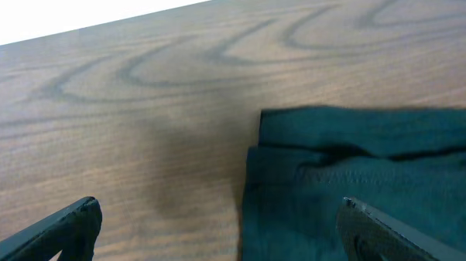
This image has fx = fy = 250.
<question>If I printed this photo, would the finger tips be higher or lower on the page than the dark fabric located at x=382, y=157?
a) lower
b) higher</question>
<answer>a</answer>
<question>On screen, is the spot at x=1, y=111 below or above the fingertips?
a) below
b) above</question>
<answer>b</answer>
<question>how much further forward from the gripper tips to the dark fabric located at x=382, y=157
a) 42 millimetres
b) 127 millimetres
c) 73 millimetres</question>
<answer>b</answer>
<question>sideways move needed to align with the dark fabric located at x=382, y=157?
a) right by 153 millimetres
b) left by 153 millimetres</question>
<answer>a</answer>
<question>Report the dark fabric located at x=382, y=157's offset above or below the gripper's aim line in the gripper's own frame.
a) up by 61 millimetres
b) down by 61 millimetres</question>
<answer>b</answer>
